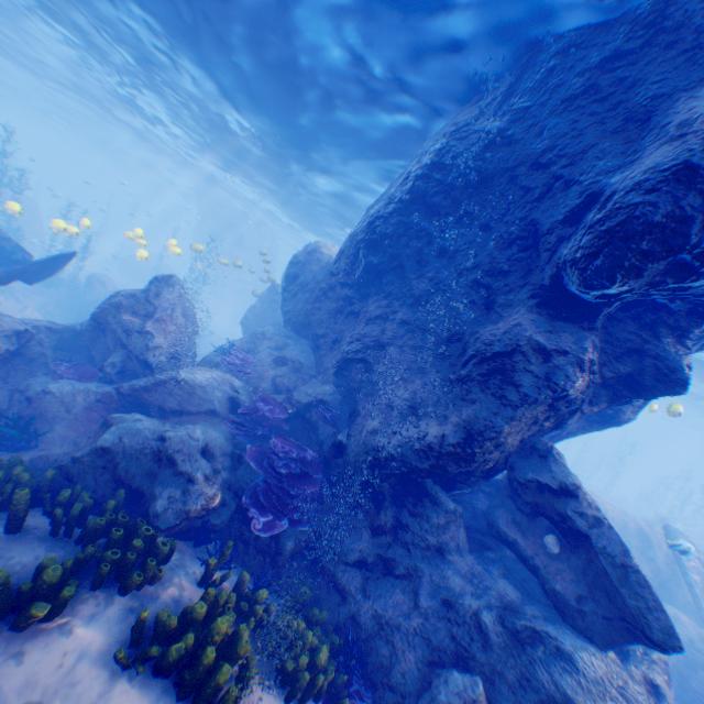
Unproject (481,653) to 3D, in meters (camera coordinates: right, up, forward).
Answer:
(2.06, -4.81, 5.61)

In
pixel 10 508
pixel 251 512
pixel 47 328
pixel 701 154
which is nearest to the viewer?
pixel 701 154

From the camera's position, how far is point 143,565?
4.74 meters

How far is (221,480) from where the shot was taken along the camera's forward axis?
689 centimetres

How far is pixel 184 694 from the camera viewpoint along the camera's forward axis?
3912 millimetres

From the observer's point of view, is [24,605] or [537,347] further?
[537,347]

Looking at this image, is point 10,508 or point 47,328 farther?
point 47,328

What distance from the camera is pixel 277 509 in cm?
676

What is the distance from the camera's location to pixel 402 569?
6.73m

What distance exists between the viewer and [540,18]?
6.57 metres

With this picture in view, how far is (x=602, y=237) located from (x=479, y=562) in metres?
6.09

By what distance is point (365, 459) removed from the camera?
6.89 meters

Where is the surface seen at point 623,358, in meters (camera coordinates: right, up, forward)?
(5.11, -0.11, 6.63)

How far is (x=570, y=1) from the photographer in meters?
6.10

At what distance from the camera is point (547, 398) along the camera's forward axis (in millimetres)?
6223

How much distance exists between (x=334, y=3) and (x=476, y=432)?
400 inches

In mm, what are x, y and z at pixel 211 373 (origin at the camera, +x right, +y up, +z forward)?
(-3748, -573, 9406)

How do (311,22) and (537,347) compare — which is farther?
(311,22)

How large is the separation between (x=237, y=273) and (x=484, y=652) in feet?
136

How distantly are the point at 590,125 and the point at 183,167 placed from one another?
3650 cm

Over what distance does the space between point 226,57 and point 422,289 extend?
1140 cm

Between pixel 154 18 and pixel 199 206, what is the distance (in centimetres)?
2941

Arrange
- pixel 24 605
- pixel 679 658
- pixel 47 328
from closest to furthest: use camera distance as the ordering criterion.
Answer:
pixel 24 605 < pixel 47 328 < pixel 679 658
